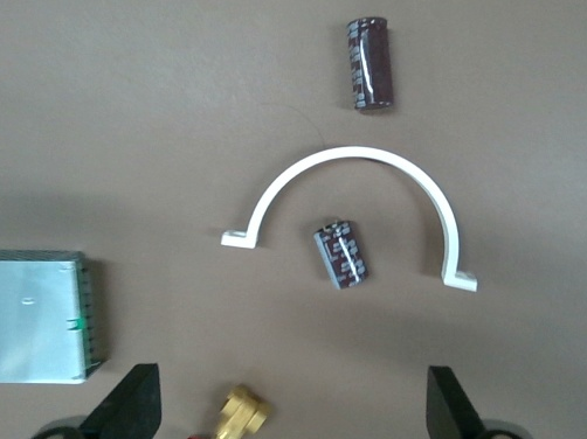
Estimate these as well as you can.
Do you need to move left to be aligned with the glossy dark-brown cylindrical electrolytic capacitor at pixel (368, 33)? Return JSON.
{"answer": false}

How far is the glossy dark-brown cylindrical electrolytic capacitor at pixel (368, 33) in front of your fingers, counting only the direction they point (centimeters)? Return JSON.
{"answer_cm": 17.2}

